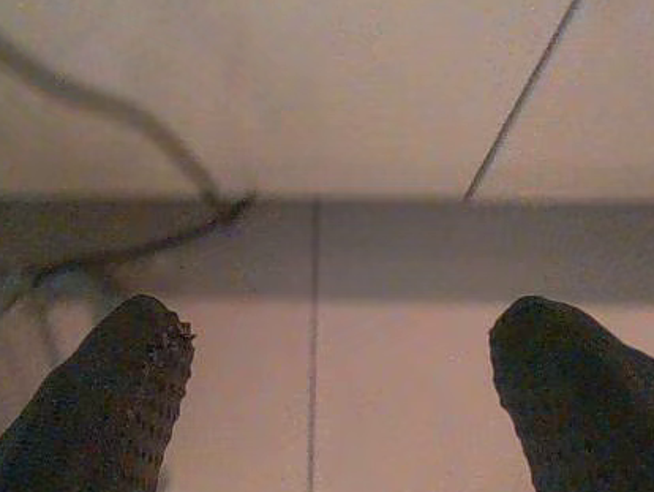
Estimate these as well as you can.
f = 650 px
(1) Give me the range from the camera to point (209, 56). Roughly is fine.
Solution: around 42cm
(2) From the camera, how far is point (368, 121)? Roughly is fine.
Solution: around 51cm
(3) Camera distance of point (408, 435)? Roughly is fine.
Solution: around 64cm
